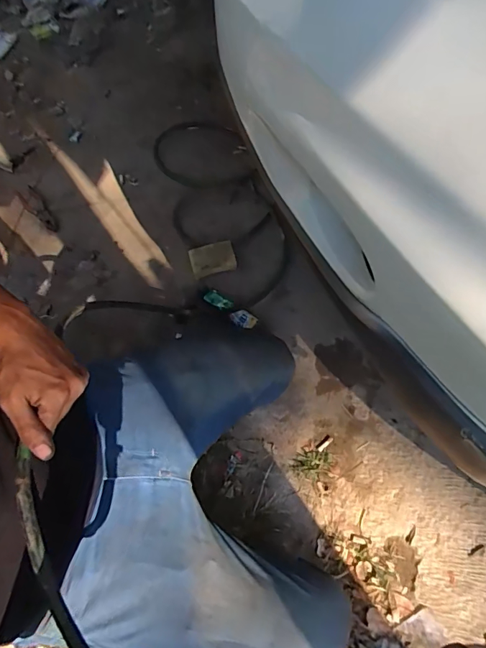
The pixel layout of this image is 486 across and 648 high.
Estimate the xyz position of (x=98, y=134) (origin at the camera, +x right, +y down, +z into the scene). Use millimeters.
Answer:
(-462, -605, 1381)

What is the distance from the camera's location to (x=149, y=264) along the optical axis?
1088 millimetres

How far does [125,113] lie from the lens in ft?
4.753

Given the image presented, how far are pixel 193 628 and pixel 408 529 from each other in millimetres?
427

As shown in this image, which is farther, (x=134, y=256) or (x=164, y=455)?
(x=134, y=256)

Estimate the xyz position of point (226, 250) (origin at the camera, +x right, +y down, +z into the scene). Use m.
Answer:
(-0.041, -0.177, 1.041)

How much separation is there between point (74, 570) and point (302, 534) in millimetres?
395

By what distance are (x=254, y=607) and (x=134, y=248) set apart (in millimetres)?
841

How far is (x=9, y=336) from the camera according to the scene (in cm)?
45.1

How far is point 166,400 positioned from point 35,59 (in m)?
1.530

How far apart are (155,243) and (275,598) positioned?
2.786ft

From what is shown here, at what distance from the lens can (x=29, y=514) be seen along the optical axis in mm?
410

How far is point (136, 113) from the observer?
4.752 ft

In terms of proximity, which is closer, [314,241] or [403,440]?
[314,241]

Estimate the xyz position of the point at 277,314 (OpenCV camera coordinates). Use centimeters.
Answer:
(8.0, -2.2, 99.4)

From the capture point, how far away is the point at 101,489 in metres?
0.565

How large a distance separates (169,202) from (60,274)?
0.360m

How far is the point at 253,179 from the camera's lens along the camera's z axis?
4.152 feet

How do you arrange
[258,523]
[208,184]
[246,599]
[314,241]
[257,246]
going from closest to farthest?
[314,241] → [246,599] → [258,523] → [257,246] → [208,184]

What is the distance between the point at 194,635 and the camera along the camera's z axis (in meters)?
0.522

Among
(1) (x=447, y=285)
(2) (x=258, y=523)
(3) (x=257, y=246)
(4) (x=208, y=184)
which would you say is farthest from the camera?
(4) (x=208, y=184)

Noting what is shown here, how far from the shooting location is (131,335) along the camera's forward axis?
0.913 meters

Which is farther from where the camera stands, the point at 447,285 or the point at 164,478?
the point at 164,478
